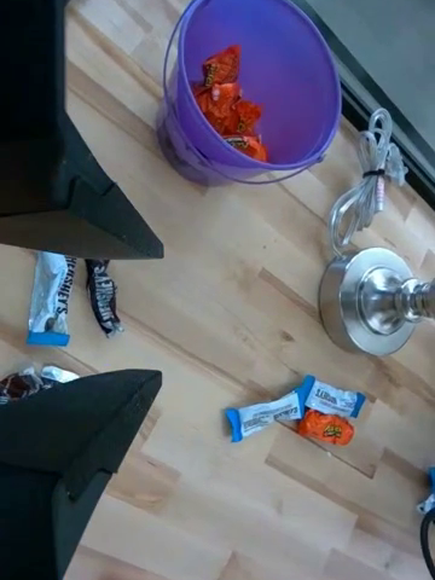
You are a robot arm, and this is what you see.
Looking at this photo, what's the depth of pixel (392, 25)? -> ~1.821 m.
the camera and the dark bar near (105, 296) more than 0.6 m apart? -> No.
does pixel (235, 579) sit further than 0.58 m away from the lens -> No.
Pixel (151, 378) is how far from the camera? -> ~0.102 m.
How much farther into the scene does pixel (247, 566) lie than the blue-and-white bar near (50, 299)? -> ~0.093 m.
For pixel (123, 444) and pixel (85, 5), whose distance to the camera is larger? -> Pixel (85, 5).
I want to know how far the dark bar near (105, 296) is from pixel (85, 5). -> ~0.271 m.
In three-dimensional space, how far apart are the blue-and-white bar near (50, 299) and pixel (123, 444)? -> ~0.255 m.
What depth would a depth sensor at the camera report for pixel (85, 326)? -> ~0.343 m.
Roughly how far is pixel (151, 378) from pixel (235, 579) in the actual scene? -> ~0.398 m.
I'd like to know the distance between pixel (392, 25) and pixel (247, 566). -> ~2.243 m.
